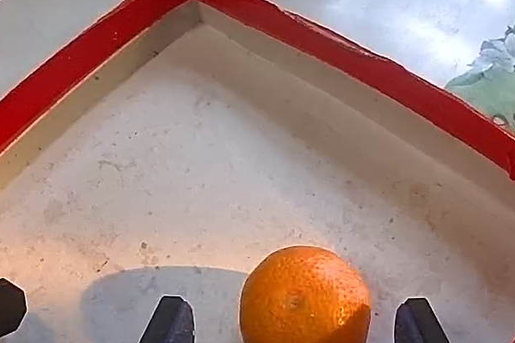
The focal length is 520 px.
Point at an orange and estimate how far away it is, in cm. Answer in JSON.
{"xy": [302, 301], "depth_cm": 12.1}
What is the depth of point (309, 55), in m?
0.189
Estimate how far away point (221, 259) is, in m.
0.165
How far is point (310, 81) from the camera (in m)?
0.196
